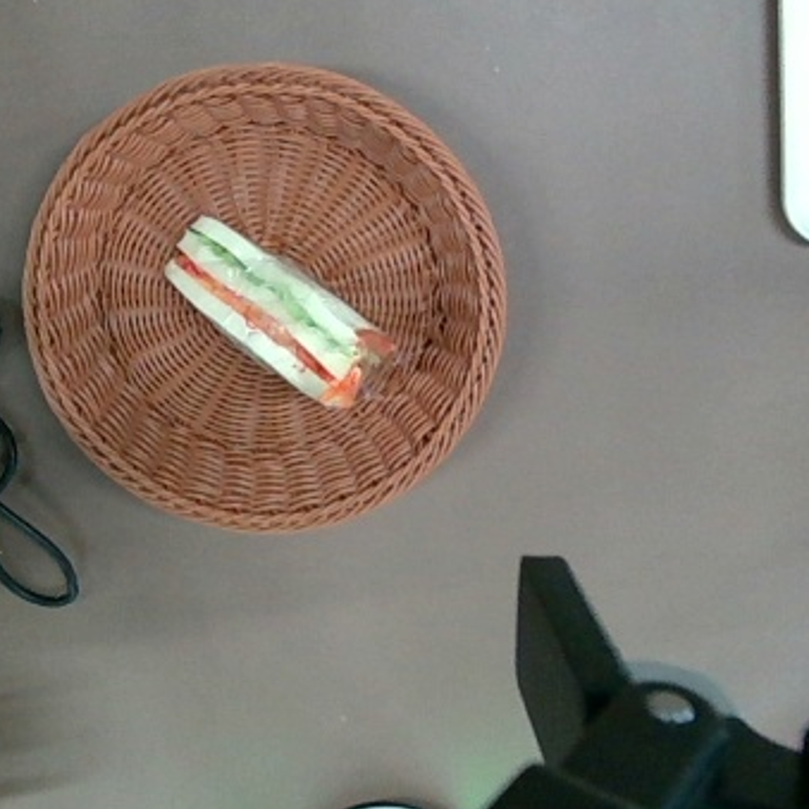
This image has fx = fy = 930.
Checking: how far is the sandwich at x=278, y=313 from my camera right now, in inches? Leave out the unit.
20.4
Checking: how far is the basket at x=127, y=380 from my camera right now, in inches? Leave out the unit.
24.1
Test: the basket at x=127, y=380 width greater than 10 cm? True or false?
true
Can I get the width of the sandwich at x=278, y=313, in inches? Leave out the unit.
2.1
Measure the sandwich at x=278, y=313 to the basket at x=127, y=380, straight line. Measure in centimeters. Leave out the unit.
14.8
